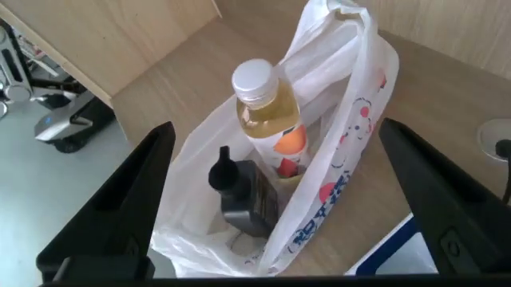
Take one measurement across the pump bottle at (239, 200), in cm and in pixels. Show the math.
Real size ≈ 6.4 cm
Opposite edges: (228, 222), (258, 167)
Size in pixels = sqrt((258 - 228)^2 + (222 - 167)^2) = 63 px
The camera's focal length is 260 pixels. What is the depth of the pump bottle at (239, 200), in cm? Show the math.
Depth = focal length * real size / size in pixels = 260 * 6.4 / 63 = 26.4 cm
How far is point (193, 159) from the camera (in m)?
0.33
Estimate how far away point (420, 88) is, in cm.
37.1
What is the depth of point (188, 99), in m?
0.51
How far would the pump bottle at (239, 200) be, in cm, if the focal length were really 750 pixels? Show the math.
Depth = focal length * real size / size in pixels = 750 * 6.4 / 63 = 76.2 cm
